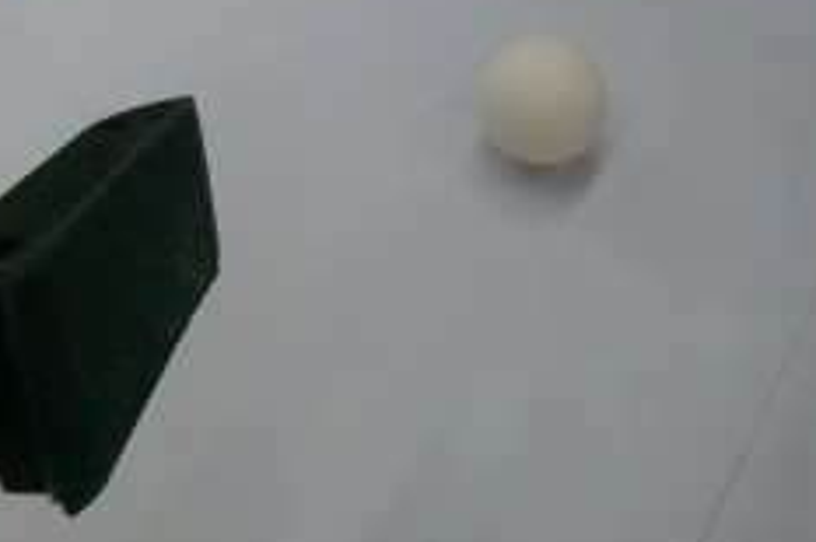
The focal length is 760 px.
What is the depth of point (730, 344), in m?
0.220
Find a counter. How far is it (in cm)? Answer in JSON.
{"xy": [446, 361], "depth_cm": 20.9}
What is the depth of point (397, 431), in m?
0.196
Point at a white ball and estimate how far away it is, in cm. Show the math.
Location: (544, 99)
Edges: (544, 36), (544, 166)
Apparent size = 166 - 36 = 130 px
True size ≈ 3.9 cm
Distance from the camera = focal length × true size / apparent size = 760 × 3.9 / 130 = 22.8 cm
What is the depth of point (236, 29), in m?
0.273
